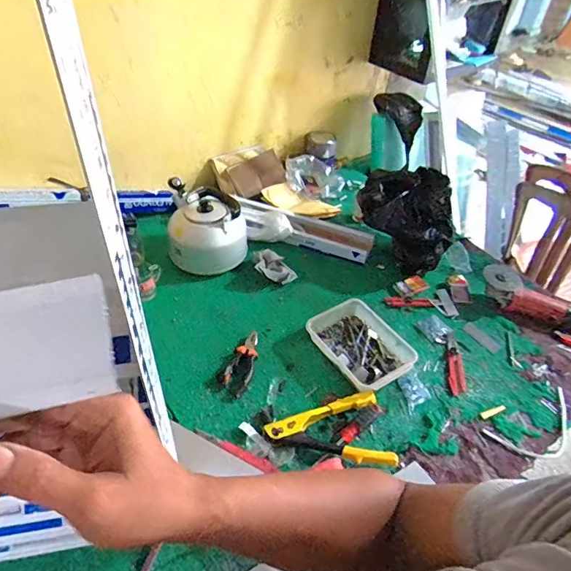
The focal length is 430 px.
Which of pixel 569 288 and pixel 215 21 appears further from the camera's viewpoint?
pixel 569 288

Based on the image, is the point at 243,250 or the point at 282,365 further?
the point at 243,250

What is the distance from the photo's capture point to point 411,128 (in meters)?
1.724

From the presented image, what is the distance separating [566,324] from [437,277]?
0.334 metres

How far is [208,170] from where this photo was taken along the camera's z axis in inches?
57.93

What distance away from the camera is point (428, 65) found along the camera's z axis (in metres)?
1.425

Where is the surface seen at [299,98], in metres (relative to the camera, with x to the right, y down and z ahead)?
(0.048, -0.676, 1.545)

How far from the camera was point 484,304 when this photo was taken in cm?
118.6

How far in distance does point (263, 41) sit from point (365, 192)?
60.0 cm

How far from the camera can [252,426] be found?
866 mm

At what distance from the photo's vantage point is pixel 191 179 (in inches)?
58.21

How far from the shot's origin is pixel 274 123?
155.7 centimetres

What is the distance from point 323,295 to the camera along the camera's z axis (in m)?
1.175

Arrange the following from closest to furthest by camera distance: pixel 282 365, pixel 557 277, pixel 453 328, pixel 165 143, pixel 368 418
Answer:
pixel 368 418 → pixel 282 365 → pixel 453 328 → pixel 165 143 → pixel 557 277

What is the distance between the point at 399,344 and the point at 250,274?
1.435ft

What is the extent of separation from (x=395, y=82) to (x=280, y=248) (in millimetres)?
933

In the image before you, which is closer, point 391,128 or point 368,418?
point 368,418

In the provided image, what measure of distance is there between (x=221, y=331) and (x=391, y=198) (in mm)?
595

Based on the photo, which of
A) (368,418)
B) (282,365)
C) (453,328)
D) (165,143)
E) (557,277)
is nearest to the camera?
(368,418)

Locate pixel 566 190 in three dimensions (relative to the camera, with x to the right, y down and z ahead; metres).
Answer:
(0.847, -0.288, 1.319)

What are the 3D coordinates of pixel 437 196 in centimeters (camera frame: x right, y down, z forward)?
(40.9, -23.9, 116.4)

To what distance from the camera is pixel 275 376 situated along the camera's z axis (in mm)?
971

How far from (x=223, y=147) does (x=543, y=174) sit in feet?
3.533
